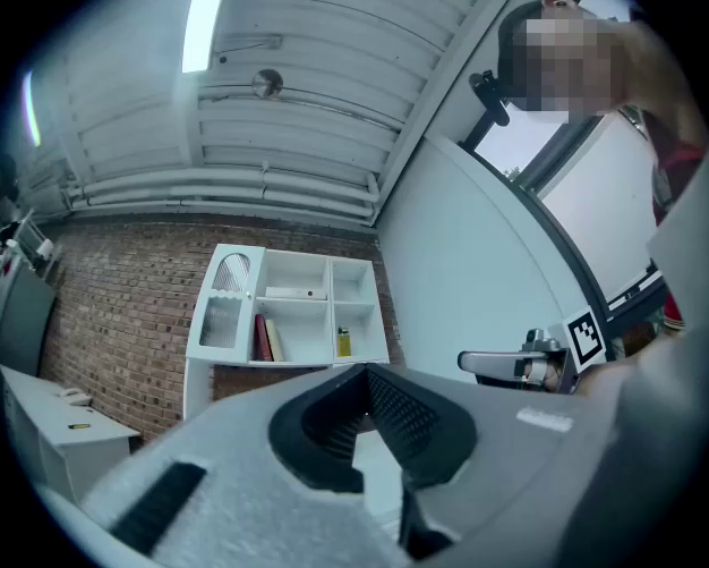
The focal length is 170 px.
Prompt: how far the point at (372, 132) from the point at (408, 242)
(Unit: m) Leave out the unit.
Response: 1.04

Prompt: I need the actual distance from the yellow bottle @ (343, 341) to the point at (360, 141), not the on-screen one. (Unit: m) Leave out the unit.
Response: 1.64

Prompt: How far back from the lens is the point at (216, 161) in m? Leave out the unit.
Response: 1.16

